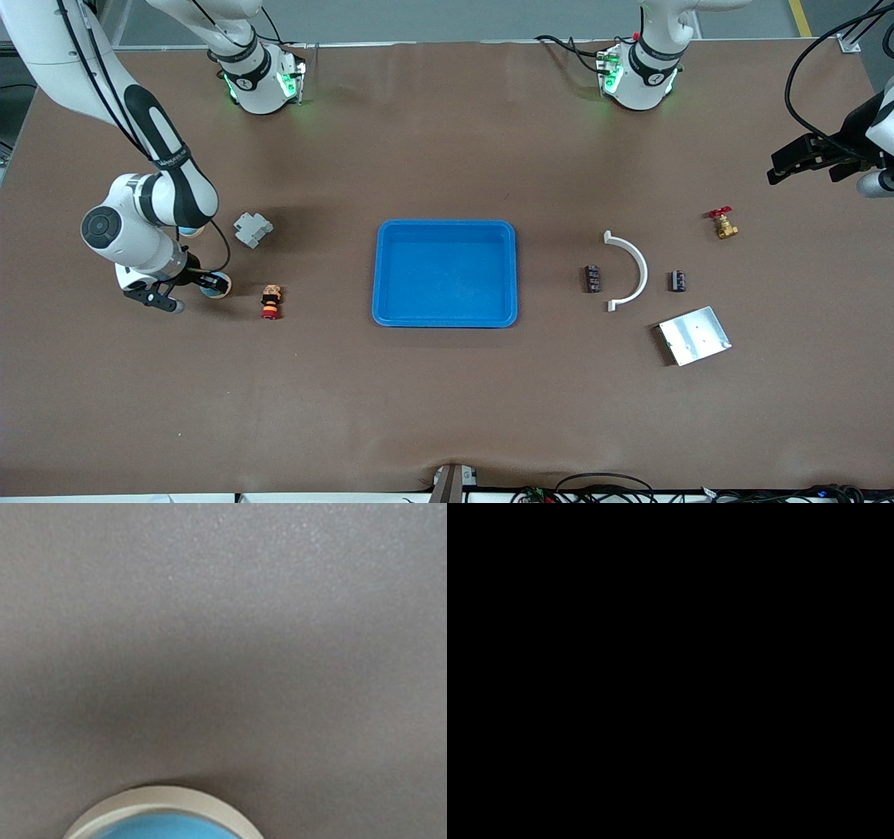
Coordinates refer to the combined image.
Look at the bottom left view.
**how far apart point x=77, y=654 and point x=431, y=516
(A) 0.204 meters
(B) 0.022 meters
(C) 0.097 meters
(D) 0.046 meters**
(C)

**Measure point x=276, y=697 to point x=20, y=676, straight line.
(A) 0.039 meters
(B) 0.022 meters
(C) 0.068 meters**
(C)

**distance point x=21, y=724 and point x=159, y=774
(A) 0.039 meters
(B) 0.019 meters**
(A)

**distance from camera to point x=20, y=676?
(A) 0.042 meters
(B) 0.161 meters
(C) 0.022 meters
(D) 0.082 meters**
(B)

**Guess how far point x=276, y=697 is from the lens.
(A) 0.271 meters
(B) 0.453 meters
(C) 0.162 meters
(D) 0.758 meters**
(C)

**what depth is point x=77, y=654 at
(A) 0.160 meters
(B) 0.343 meters**
(A)

